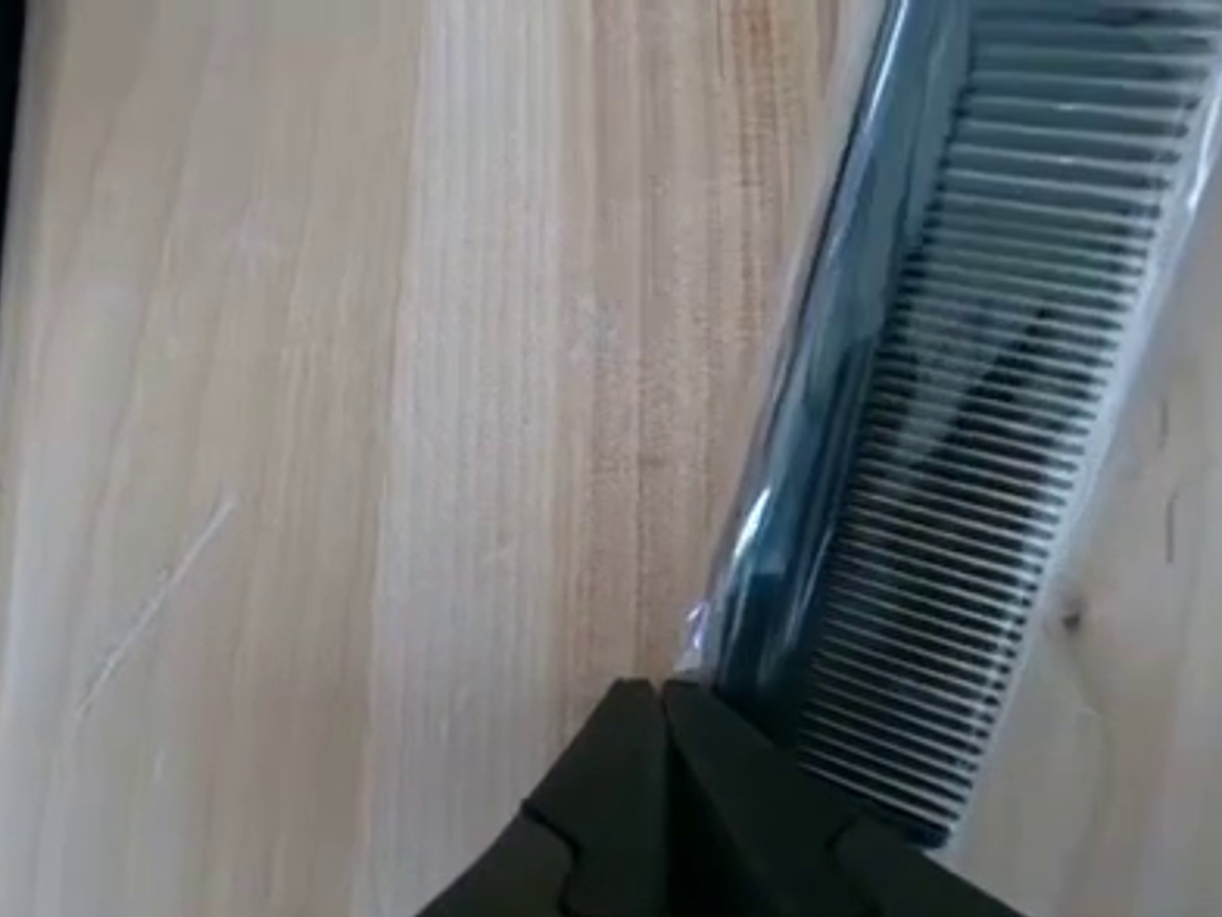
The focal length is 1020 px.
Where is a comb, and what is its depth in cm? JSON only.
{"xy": [1042, 113], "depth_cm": 8.8}
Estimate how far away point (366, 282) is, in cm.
10.7
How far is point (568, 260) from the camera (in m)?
0.106
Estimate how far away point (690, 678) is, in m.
0.105
